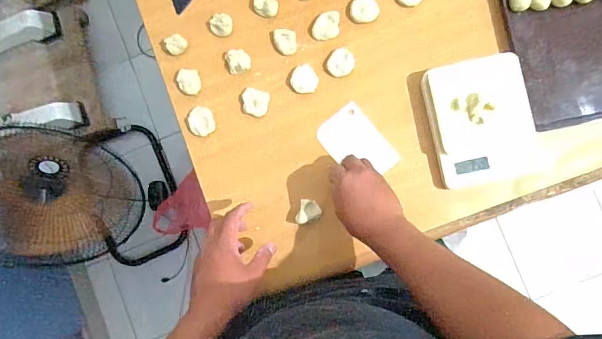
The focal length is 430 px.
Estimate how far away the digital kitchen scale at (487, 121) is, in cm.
60.5
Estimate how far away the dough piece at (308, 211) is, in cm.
62.0
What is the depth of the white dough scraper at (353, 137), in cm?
64.0
